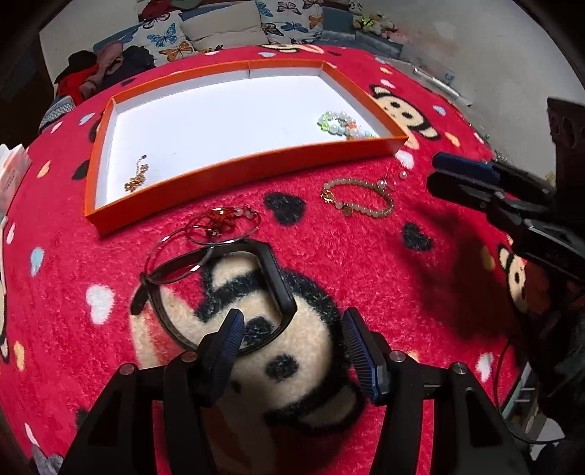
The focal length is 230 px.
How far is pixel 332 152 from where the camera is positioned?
0.173m

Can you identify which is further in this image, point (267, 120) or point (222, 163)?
point (267, 120)

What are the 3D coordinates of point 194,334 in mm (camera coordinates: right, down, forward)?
(-59, 48, 121)

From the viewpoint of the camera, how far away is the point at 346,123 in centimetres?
21.7

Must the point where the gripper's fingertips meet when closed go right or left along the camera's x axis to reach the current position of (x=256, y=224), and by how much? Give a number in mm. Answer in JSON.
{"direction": "left", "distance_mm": 25}

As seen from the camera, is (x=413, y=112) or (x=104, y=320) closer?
(x=104, y=320)

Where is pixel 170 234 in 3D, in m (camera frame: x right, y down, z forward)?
(-0.086, -0.014, 0.142)

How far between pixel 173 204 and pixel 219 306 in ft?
0.270

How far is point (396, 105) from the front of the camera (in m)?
0.269

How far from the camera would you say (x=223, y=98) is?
20.7 cm

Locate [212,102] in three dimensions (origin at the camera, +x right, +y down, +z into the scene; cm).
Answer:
(-9.1, -17.3, 20.1)

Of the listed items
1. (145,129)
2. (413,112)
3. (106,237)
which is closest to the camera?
(106,237)

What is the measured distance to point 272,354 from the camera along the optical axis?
4.87 inches

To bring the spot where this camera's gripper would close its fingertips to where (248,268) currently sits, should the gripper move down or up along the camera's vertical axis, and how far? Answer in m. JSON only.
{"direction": "up", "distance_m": 0.026}

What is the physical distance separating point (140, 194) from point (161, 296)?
68 mm

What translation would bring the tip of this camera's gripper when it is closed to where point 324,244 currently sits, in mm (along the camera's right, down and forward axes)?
(23, -42, 26)

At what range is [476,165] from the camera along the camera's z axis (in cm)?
12.3

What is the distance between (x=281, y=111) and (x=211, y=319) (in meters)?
0.214

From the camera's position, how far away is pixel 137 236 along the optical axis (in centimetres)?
13.6

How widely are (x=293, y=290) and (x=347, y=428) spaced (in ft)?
0.331

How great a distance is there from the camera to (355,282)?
0.487ft

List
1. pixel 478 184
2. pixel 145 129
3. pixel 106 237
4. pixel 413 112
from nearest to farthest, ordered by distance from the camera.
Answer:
pixel 478 184 < pixel 106 237 < pixel 145 129 < pixel 413 112

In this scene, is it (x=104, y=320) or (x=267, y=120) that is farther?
(x=267, y=120)

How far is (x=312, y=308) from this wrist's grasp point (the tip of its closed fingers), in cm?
1.4

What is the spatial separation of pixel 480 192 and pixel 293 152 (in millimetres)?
131

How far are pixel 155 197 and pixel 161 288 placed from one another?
61 mm

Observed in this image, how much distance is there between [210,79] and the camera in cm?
20.8
